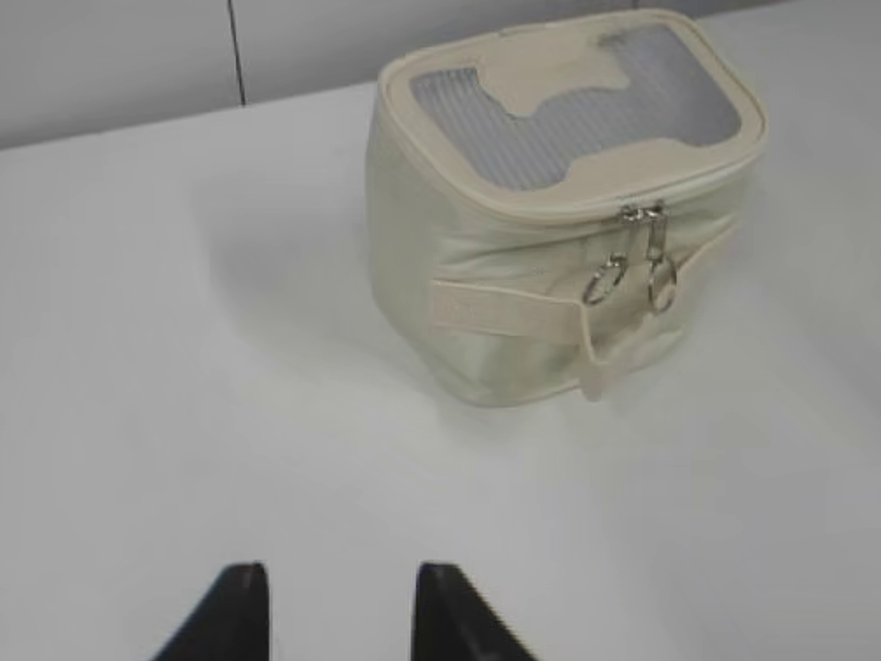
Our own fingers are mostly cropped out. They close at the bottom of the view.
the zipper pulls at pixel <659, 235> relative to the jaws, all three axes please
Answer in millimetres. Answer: 147 mm right, 2 mm up and 289 mm forward
